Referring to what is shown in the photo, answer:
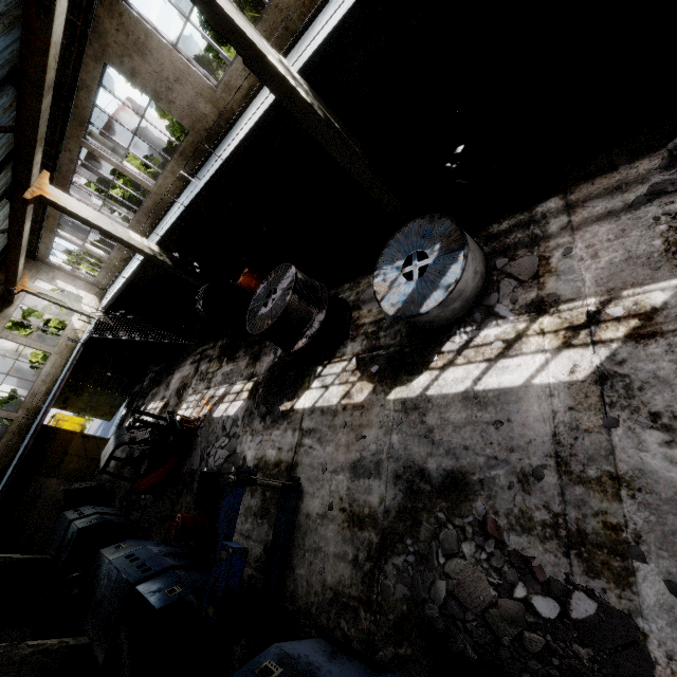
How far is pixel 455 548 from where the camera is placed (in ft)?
15.1

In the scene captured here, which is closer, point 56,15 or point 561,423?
point 561,423

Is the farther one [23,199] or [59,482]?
[59,482]

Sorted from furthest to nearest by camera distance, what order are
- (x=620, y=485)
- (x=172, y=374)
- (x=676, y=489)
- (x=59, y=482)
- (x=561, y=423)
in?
1. (x=59, y=482)
2. (x=172, y=374)
3. (x=561, y=423)
4. (x=620, y=485)
5. (x=676, y=489)

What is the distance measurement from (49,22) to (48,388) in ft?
66.5

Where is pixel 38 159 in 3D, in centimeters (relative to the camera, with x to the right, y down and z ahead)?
(-887, -531, 1002)

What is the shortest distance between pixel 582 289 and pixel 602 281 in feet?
0.84

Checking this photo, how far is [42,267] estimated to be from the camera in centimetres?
2128

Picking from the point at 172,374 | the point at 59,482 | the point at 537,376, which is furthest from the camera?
the point at 59,482

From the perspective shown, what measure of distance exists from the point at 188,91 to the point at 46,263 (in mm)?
17974

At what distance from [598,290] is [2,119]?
17.6m

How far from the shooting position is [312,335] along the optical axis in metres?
8.30

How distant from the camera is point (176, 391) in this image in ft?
54.7

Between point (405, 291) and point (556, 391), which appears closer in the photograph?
point (556, 391)

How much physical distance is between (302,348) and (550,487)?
616 cm

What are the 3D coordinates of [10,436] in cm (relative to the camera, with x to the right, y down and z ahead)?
(-1819, 542, 1875)

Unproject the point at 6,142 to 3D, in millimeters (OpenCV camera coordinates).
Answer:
(-12284, -7269, 12539)

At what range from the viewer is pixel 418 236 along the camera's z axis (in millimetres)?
6613

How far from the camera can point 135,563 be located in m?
8.51

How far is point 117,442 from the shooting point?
11641 mm

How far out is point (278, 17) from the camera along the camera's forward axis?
833 cm

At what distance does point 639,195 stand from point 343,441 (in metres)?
6.63

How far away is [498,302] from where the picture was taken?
606cm
